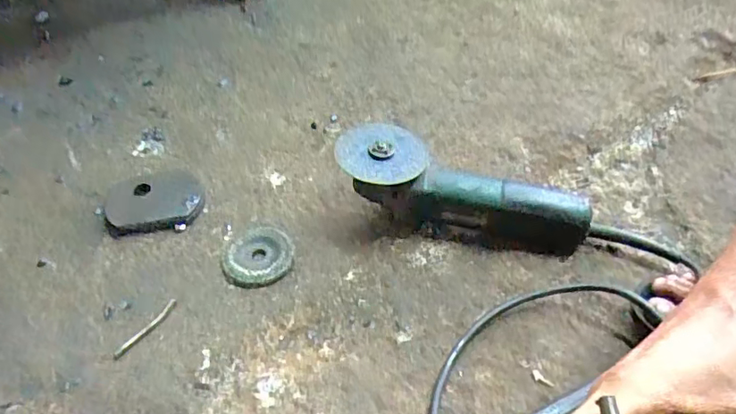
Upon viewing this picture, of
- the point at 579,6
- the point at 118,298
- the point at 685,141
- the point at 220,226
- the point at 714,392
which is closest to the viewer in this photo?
the point at 714,392

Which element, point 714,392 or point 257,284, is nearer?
point 714,392

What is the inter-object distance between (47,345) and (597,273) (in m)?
0.578

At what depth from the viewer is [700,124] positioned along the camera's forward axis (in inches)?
32.28

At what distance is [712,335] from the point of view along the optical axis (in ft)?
0.849

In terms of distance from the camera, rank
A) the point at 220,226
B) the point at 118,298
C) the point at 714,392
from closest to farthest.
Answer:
the point at 714,392, the point at 118,298, the point at 220,226

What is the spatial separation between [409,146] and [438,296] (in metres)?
0.173

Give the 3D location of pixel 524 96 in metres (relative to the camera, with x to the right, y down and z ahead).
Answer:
(0.242, -0.170, 0.860)

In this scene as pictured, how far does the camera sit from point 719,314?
0.881ft

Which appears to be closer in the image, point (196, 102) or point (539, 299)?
point (539, 299)

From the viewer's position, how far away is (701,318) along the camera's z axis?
270 mm

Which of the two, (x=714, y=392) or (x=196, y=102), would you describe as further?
(x=196, y=102)

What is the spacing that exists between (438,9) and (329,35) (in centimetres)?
27.0

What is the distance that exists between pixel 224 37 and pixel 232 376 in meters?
0.603

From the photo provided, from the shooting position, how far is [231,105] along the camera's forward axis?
0.832 metres

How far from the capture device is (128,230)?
0.649 meters

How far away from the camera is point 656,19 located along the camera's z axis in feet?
3.556

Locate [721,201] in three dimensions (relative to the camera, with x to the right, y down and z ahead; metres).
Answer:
(0.442, -0.007, 0.697)

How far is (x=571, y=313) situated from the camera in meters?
0.587

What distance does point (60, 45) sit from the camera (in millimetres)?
906

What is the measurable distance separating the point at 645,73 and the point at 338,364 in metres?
0.710

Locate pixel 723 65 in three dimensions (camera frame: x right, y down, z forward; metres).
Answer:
(0.611, -0.243, 0.956)

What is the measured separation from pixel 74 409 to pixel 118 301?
0.394ft
